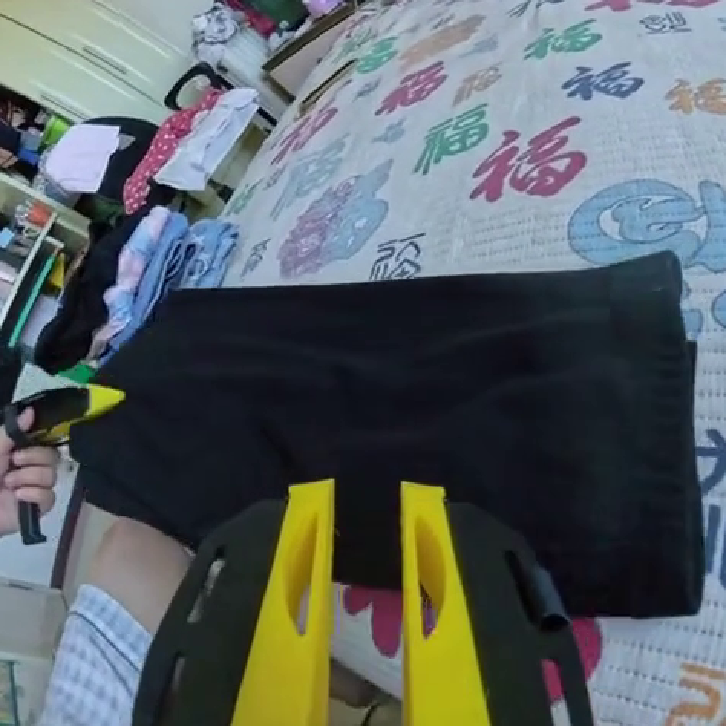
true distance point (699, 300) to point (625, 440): 9.9 centimetres
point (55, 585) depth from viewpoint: 226.9 centimetres
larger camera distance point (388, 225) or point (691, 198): point (388, 225)
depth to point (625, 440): 19.1 centimetres
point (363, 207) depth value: 49.7 centimetres
